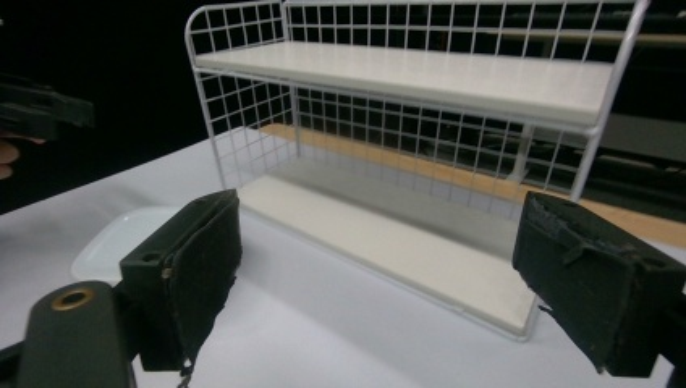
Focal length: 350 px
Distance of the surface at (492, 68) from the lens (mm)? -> Depth: 314 millimetres.
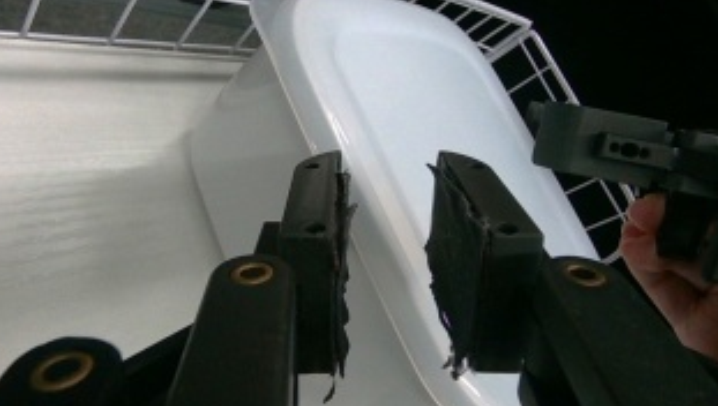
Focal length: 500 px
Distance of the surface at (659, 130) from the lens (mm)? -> Depth: 175 millimetres.
